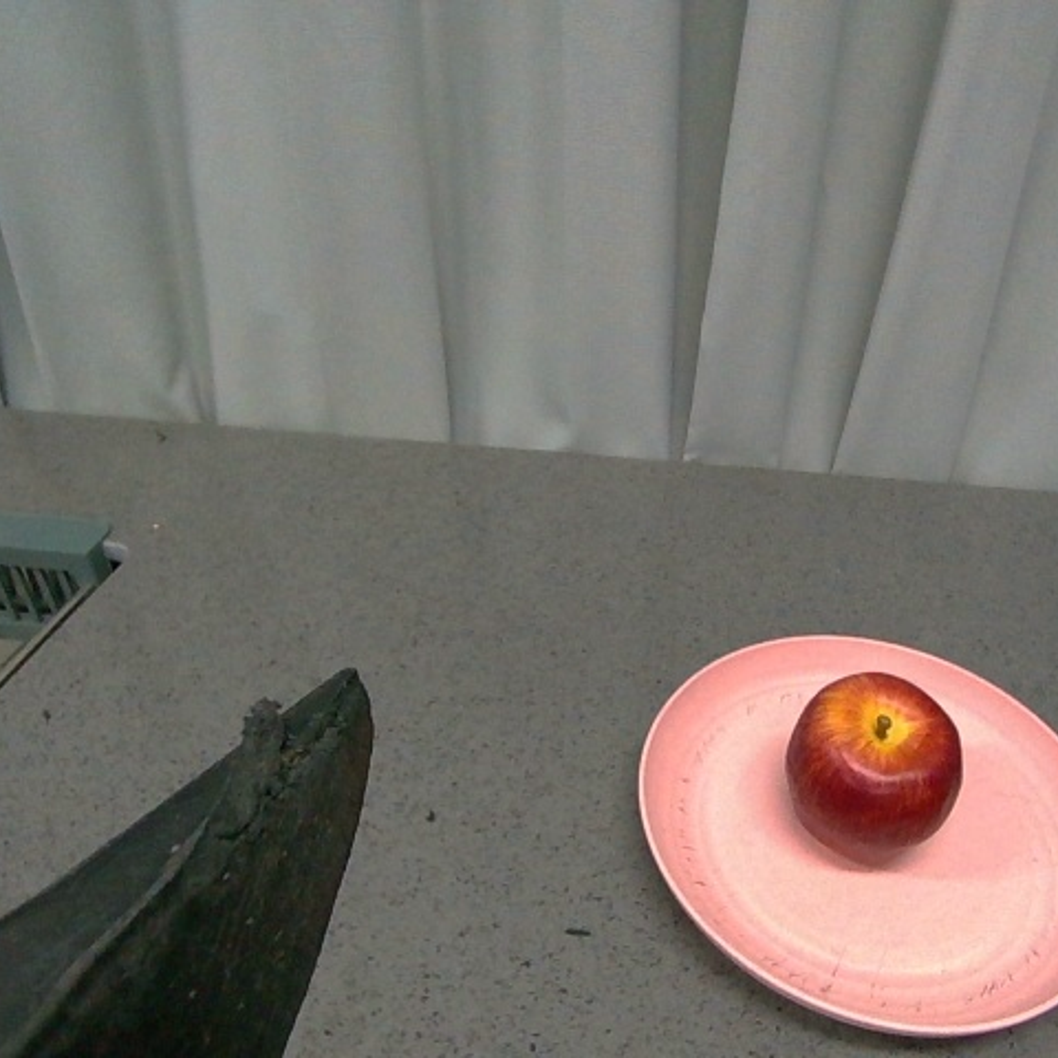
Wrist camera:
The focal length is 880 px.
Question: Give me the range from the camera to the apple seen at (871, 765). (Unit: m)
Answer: About 0.381 metres from the camera.

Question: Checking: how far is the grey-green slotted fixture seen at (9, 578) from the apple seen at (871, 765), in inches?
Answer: 23.7 inches or so.

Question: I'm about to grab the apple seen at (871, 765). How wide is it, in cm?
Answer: About 7.6 centimetres.

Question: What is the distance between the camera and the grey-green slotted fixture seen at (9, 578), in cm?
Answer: Roughly 61.8 centimetres from the viewpoint.

